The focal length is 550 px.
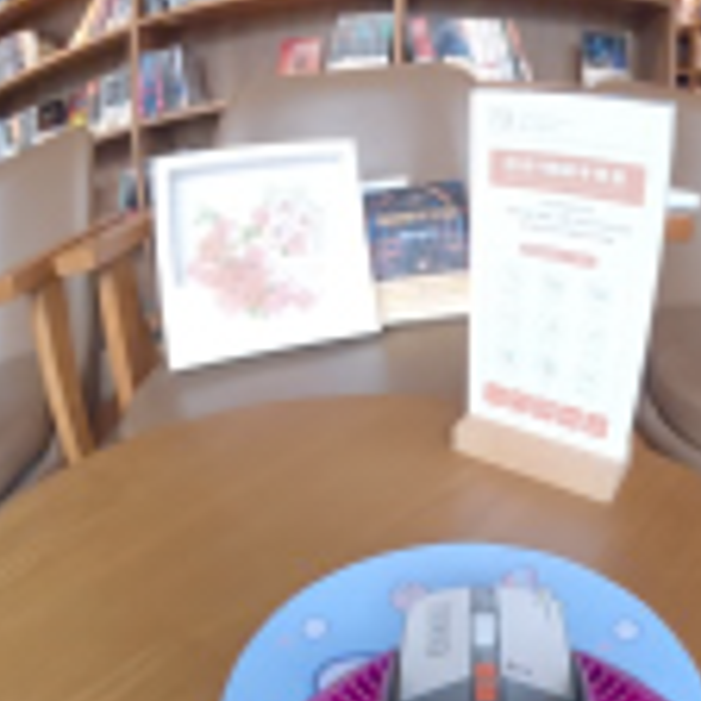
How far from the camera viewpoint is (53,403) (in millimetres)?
696

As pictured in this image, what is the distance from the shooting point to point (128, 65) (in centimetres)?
172.4

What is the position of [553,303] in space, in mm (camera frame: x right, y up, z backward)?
(103, 27, -271)

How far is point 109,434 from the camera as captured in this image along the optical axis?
872 millimetres

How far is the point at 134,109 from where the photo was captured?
5.199 feet

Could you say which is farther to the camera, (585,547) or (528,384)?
(528,384)

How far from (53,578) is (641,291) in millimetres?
356

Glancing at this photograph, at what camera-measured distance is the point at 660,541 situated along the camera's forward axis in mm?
239

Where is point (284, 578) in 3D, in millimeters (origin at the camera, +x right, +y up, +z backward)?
(-37, -110, -255)

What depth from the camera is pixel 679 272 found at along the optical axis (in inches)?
32.03

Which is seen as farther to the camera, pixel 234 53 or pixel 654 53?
pixel 234 53

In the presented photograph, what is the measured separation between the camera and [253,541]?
28.1cm

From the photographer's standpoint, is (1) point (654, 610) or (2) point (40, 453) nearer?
(1) point (654, 610)

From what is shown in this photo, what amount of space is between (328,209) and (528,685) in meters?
0.696

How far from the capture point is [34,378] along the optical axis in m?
0.790

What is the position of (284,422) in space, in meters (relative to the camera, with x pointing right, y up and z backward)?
(-0.048, -0.049, -0.388)

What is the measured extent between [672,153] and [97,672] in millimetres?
1037

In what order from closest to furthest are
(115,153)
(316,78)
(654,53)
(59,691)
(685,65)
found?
(59,691) → (316,78) → (654,53) → (115,153) → (685,65)

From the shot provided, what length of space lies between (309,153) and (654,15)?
4.973 feet

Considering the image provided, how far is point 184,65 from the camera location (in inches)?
62.05

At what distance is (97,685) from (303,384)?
0.449m

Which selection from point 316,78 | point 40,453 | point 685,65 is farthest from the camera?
point 685,65

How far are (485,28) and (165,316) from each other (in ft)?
4.458
